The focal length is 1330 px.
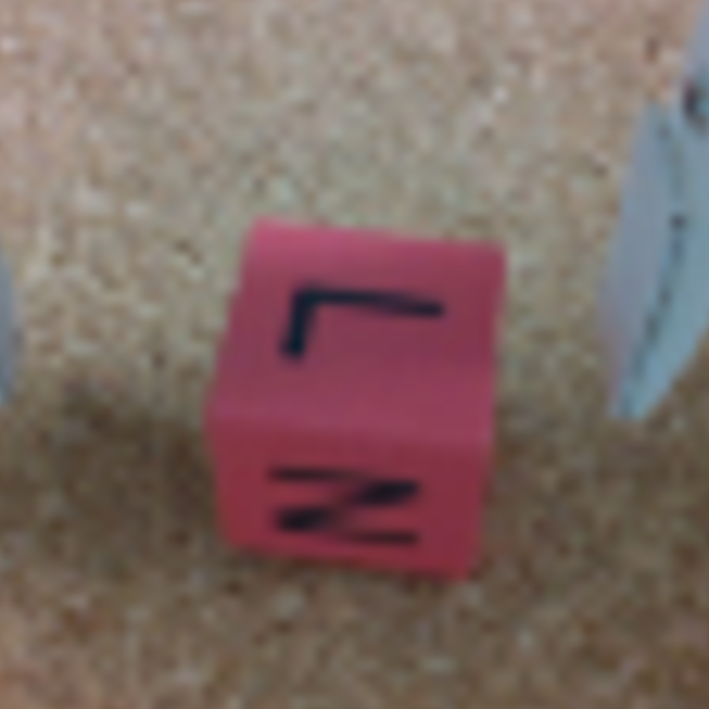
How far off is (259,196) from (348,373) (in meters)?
0.075

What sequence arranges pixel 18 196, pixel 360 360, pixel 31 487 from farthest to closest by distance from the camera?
pixel 18 196, pixel 31 487, pixel 360 360

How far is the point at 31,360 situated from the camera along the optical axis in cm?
20.6

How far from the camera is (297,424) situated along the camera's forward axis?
0.514ft

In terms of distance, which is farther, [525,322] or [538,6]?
[538,6]

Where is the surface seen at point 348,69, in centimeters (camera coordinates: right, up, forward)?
(-0.1, 5.3, 24.8)

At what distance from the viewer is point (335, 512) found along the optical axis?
0.173 m

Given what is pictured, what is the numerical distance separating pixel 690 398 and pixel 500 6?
96mm

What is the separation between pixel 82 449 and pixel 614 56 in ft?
0.410

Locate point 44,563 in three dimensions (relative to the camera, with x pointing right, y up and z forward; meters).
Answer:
(-0.043, -0.029, 0.185)

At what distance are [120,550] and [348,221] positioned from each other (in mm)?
70

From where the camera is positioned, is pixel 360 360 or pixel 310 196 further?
pixel 310 196

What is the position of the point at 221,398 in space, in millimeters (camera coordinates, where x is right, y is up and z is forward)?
(-16, -5, 158)

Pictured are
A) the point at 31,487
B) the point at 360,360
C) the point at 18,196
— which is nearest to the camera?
the point at 360,360

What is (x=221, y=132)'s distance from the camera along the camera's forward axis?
237mm

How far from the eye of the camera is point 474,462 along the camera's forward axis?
0.517 feet

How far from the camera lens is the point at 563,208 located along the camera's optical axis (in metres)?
0.226

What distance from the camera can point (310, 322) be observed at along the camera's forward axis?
6.45 inches

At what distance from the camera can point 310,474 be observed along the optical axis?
0.543ft

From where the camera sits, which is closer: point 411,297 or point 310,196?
point 411,297

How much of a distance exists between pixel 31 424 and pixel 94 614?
33 millimetres

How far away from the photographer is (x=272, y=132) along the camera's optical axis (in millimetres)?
237
